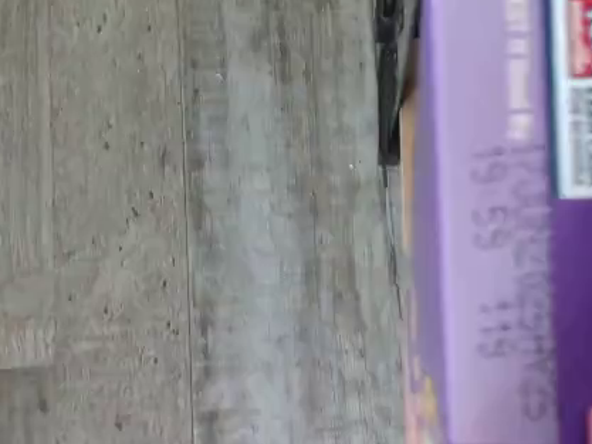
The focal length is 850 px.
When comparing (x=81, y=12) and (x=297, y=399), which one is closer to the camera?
(x=297, y=399)

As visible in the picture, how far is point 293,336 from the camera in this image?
36.8 cm

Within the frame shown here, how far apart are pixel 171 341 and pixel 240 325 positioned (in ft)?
0.099

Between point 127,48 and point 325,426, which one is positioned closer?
point 325,426

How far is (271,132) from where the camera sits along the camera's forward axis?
0.379 m

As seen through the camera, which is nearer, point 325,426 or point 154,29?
point 325,426

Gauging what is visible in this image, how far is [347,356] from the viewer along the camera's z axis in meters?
0.365

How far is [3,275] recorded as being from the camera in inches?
14.85

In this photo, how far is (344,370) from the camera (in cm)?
36.5

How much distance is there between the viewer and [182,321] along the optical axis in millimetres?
371

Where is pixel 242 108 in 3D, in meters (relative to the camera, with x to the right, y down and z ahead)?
(-0.023, -0.050, 0.381)

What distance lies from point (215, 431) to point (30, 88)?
0.168m

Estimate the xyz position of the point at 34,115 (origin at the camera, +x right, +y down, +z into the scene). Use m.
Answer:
(-0.112, -0.046, 0.385)

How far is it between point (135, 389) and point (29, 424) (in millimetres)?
46

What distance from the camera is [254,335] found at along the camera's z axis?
0.368 m

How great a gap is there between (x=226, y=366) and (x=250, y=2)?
6.31 inches

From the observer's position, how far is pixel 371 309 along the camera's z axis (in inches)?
14.46

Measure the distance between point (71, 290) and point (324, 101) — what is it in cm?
13.6

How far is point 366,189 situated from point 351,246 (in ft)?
0.085

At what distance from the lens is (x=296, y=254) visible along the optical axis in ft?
1.220

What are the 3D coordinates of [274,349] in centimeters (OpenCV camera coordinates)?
(-0.9, 5.5, 36.7)
